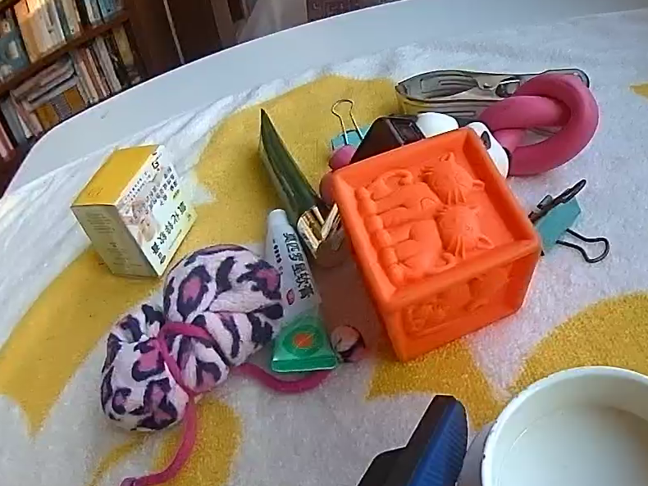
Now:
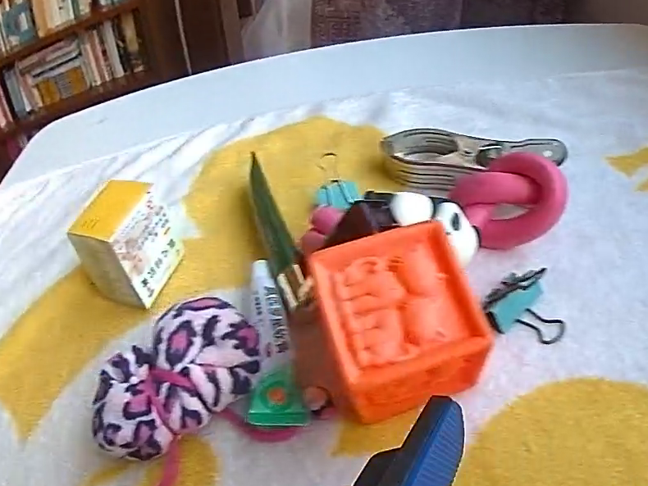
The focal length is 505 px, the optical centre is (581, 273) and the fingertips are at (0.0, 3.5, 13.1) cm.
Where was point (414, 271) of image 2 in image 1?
[448, 179]
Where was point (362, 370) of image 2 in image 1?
[397, 287]
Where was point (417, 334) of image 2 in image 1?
[456, 242]
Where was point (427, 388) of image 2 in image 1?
[466, 315]
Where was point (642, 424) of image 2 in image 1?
out of view
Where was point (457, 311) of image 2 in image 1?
[498, 217]
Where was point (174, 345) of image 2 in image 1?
[186, 293]
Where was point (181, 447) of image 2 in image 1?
[199, 411]
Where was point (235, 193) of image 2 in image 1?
[246, 156]
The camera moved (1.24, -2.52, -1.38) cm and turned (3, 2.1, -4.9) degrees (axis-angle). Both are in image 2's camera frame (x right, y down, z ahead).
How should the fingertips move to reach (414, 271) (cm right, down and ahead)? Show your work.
In image 1: (448, 179)
Lens distortion: small
With the camera's turn undone = (448, 179) rotated by (-3, -2.1, 4.9) degrees = (437, 194)
Disparity in y = 194 - 271 = -77 px
Pixels from centre = 194 - 273 = -79 px
Depth = (focal length * move down - pixels from centre * move ahead) / disparity = (505 * (-2.52) - (-79) * (-1.38)) / (-77) = (-1272.6 - 109.02) / (-77) = -1381.62 / (-77) = 17.9 cm
Right of the camera ~ -6.2 cm
Down from the camera ~ -0.1 cm
From the fingertips = (right, down, depth) - fingertips = (-6.2, -0.1, 17.9) - (0.0, 3.5, 13.1) = (-6.2, -3.6, 4.8) cm
Between the fingers? no
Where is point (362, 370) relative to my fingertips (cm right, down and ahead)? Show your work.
In image 1: (397, 287)
Lens distortion: too large to triangulate
Depth by eye ~ 14.9 cm
Right of the camera ~ -7.0 cm
Down from the camera ~ 3.1 cm
From the fingertips = (right, down, depth) - fingertips = (-7.0, 3.1, 14.9) - (0.0, 3.5, 13.1) = (-7.0, -0.4, 1.8) cm
Between the fingers? no
